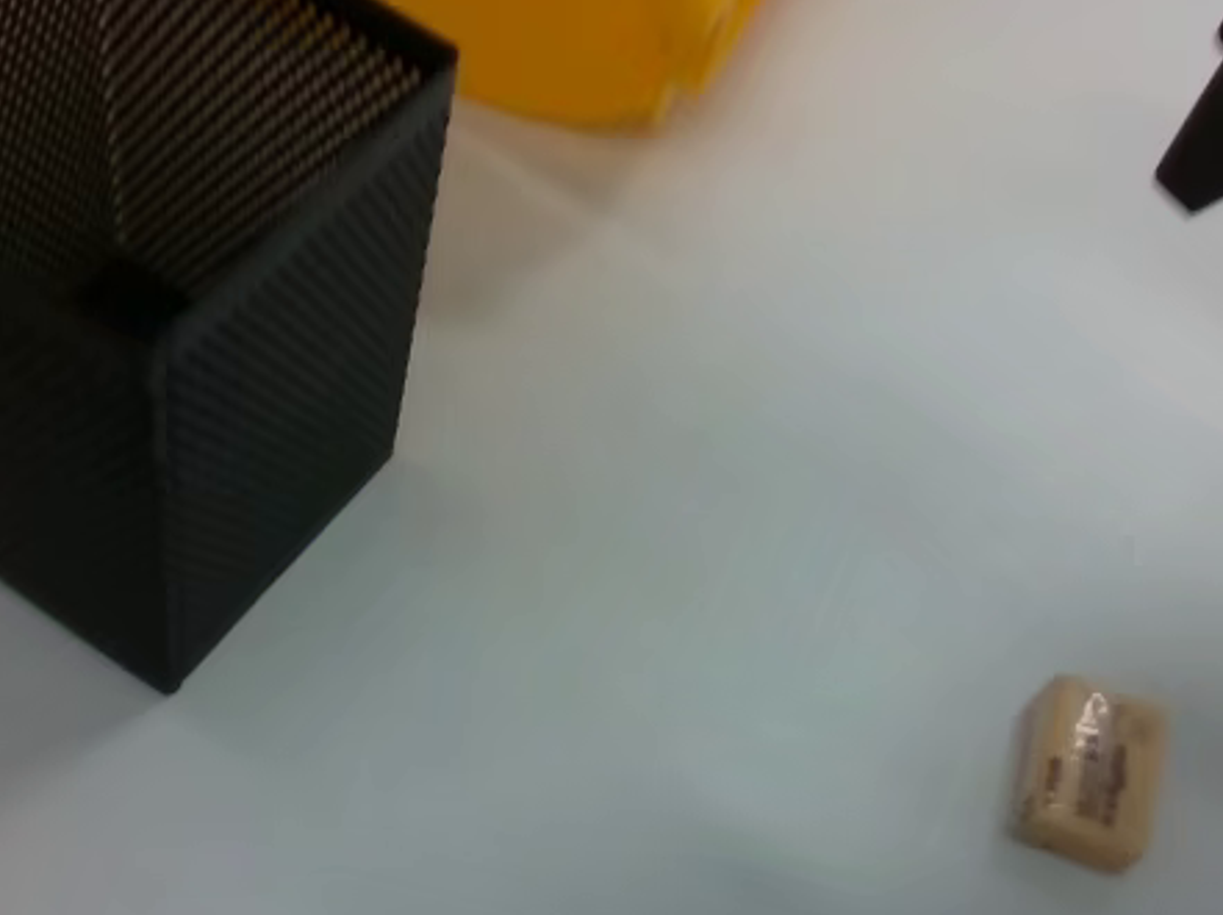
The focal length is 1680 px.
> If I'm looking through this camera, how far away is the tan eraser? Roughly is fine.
around 32 cm
